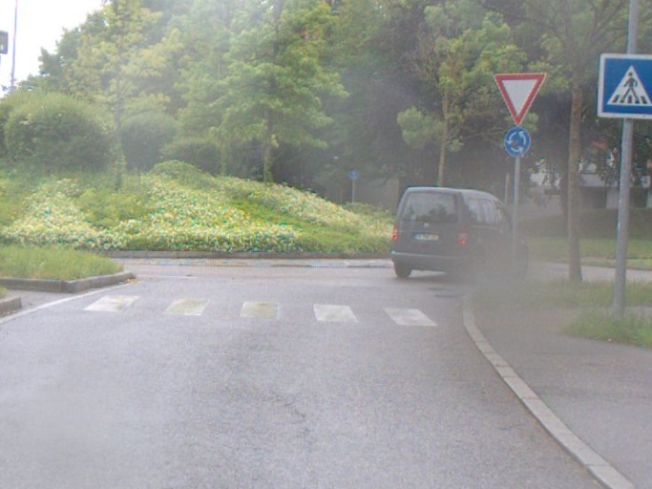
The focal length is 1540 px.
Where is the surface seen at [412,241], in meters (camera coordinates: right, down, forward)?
(1.70, -0.07, 31.04)

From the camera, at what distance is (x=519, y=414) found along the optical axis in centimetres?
1222

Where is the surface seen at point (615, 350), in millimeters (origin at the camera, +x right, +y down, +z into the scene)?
(3191, 1124, 17590)

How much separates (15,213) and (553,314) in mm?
18225

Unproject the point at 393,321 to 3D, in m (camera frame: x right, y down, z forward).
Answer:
(0.87, 0.96, 20.45)

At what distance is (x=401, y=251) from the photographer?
1234 inches

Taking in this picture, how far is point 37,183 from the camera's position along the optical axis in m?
40.2

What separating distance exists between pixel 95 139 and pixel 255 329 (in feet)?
76.9

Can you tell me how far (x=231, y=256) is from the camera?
35407 millimetres

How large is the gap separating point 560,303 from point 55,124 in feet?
65.1

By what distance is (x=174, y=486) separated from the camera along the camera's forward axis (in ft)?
28.1

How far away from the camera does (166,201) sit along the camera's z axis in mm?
38419

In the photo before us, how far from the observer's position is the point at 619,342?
62.0 ft

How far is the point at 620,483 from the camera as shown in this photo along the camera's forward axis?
8945 mm

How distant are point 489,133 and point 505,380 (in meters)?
5.75

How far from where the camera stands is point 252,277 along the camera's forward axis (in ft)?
98.9

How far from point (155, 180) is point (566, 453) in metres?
31.0
